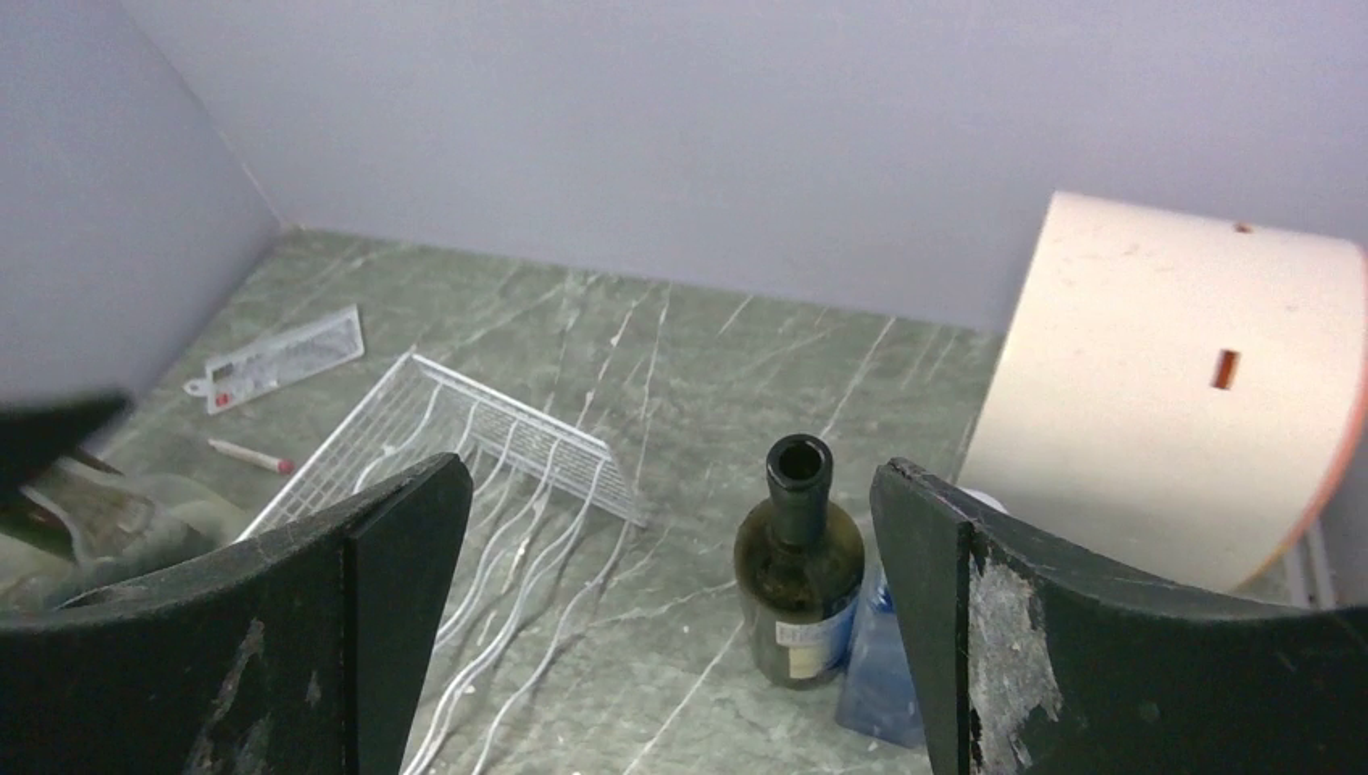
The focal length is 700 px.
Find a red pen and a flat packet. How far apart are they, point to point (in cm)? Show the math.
Red pen: at (250, 457), depth ≈ 70.3 cm
Flat packet: at (275, 359), depth ≈ 78.0 cm
Offset in the image plane ≈ 10.5 cm
Depth offset = 78.0 − 70.3 = 7.7 cm
Total distance = √(offset in the image plane² + depth offset²) = √(10.5² + 7.7²) = 13.0 cm
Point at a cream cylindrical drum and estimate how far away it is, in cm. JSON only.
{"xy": [1178, 404], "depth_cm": 37.3}
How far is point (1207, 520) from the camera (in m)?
0.383
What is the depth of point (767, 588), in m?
0.384
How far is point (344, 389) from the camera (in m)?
0.746
